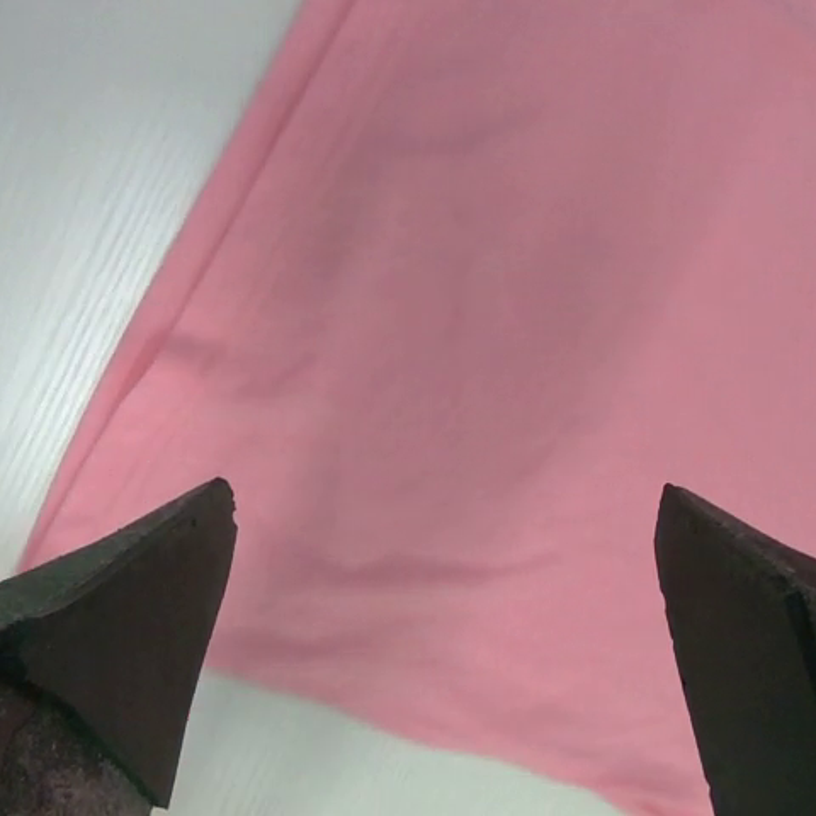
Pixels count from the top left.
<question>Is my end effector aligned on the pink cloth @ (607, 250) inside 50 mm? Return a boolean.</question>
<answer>false</answer>
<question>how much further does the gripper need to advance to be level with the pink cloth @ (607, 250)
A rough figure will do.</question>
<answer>approximately 16 cm</answer>
